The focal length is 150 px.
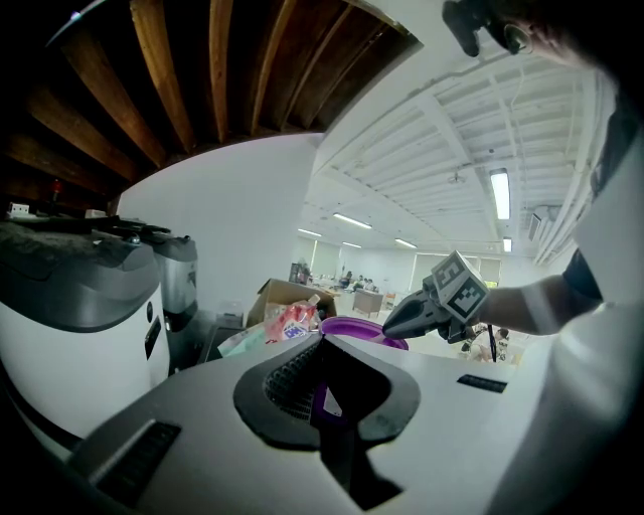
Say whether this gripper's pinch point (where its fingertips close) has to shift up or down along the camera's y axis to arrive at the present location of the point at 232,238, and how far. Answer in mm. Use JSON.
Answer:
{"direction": "up", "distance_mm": 232}

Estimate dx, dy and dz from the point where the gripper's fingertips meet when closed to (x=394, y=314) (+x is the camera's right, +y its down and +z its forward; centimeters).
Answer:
(14.3, 5.8, 17.3)

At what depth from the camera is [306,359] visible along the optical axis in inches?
3.15

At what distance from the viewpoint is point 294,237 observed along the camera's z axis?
1504mm

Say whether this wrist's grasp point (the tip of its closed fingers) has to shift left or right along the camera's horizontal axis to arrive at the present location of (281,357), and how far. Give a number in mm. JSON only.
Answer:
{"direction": "left", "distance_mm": 28}

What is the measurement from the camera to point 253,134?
1050 millimetres

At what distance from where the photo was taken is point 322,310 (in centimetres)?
116.8

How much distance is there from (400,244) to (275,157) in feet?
16.398

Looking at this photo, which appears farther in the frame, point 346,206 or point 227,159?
point 346,206

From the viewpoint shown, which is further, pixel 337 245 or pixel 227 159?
pixel 337 245

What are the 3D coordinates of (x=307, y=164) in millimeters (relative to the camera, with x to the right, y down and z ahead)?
(-140, -1014, 1462)

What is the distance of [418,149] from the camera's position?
1371 mm

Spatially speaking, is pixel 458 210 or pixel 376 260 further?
pixel 376 260

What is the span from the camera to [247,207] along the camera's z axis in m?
1.224

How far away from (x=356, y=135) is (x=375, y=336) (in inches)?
65.72

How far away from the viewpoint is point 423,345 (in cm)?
218.1

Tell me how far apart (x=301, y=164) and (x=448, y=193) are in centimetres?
237.8

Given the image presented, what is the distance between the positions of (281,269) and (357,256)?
4.337m

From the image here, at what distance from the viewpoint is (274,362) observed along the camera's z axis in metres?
0.063

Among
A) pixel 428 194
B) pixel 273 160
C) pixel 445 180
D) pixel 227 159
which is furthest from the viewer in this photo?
pixel 428 194

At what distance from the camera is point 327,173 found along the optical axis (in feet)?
6.934

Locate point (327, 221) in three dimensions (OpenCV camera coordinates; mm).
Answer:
(207, -1135, 4474)

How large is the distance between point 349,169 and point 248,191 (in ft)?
5.491

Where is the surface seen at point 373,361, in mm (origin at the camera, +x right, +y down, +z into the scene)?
(26, 49, 63)

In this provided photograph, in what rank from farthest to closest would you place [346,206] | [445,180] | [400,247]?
[400,247], [346,206], [445,180]

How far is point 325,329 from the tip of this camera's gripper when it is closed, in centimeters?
20.9

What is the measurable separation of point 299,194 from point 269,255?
2.253ft
